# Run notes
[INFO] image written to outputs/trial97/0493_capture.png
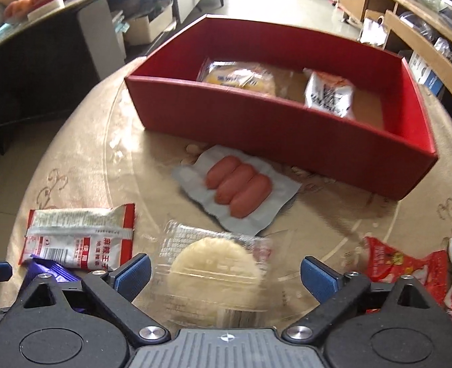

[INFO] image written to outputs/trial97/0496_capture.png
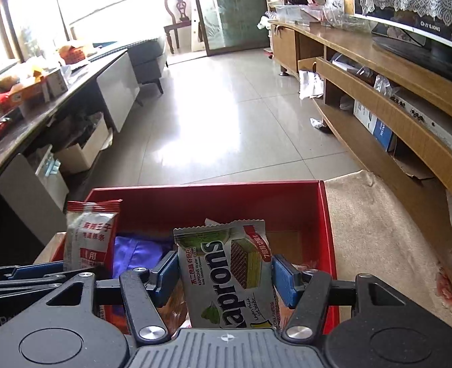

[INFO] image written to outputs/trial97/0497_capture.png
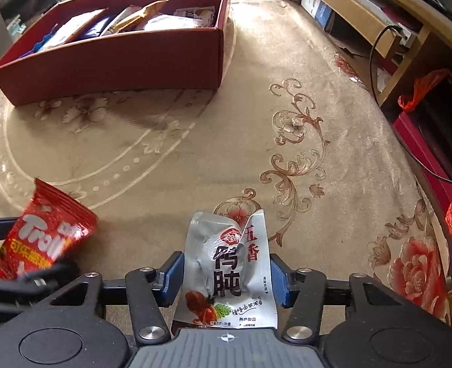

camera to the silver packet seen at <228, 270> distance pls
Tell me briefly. 12.8 cm, roughly.
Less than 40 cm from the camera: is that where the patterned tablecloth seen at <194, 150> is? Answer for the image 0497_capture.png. yes
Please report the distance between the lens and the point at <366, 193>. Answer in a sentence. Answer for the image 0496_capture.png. That's 29.0 cm.
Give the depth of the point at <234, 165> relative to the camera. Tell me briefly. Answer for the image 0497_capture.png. Approximately 19.5 cm.
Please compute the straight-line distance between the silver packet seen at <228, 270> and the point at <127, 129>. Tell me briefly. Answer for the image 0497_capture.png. ~15.4 cm
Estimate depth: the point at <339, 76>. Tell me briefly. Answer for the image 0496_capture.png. 61.9 cm from the camera.
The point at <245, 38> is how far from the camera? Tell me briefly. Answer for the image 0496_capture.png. Close to 232.3 cm.
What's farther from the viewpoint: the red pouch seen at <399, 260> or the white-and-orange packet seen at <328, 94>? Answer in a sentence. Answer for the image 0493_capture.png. The farther one is the white-and-orange packet.
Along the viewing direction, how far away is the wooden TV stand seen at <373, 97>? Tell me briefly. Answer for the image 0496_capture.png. Roughly 48.0 cm.
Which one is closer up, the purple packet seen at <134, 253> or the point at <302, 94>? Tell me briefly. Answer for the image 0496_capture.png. Closer: the purple packet seen at <134, 253>
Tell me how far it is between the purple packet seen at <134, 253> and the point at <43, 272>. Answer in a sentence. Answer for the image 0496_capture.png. That's roughly 10.5 cm.
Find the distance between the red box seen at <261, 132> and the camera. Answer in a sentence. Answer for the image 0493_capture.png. It's 19.8 cm away.
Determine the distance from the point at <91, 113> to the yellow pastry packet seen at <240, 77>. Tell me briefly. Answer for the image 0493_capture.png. roughly 19.8 cm
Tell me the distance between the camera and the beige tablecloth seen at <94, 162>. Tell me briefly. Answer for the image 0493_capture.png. About 24.1 cm.
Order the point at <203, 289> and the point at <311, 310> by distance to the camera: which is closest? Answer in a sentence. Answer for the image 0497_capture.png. The point at <311, 310> sits closer.
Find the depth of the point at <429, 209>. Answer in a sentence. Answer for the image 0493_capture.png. I'd estimate 18.8 cm.
